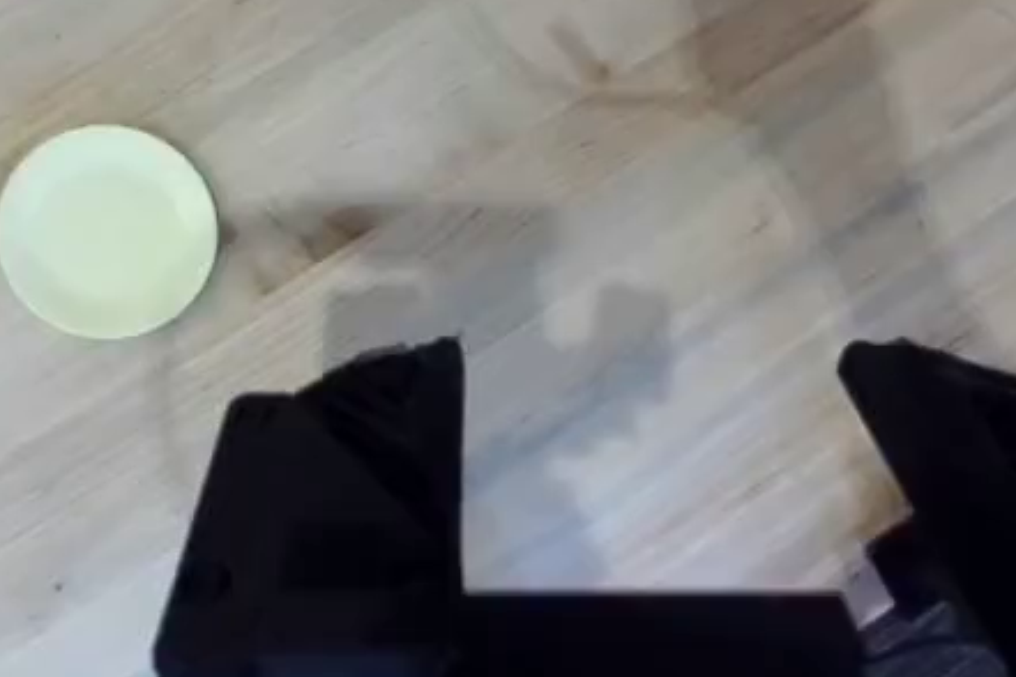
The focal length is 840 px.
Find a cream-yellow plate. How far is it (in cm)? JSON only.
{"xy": [109, 233], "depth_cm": 45.9}
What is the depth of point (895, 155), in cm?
50.6
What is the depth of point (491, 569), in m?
0.482
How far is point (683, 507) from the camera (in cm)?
49.4
